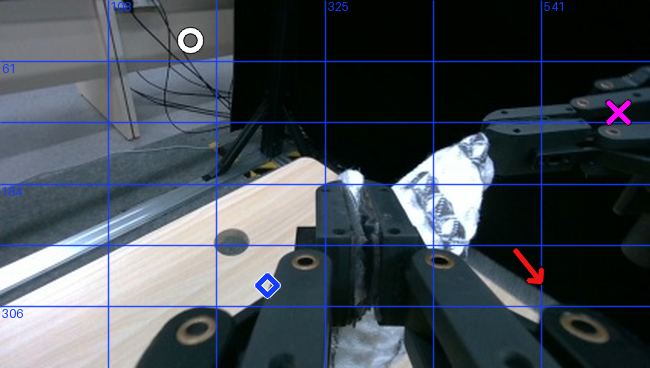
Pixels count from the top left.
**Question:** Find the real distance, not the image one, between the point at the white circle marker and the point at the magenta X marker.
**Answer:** 1679 millimetres

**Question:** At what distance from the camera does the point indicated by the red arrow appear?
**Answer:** 966 millimetres

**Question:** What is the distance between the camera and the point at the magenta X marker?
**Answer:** 153 millimetres

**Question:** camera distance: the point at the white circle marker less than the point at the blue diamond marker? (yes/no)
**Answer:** no

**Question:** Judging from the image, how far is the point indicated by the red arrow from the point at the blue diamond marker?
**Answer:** 893 millimetres

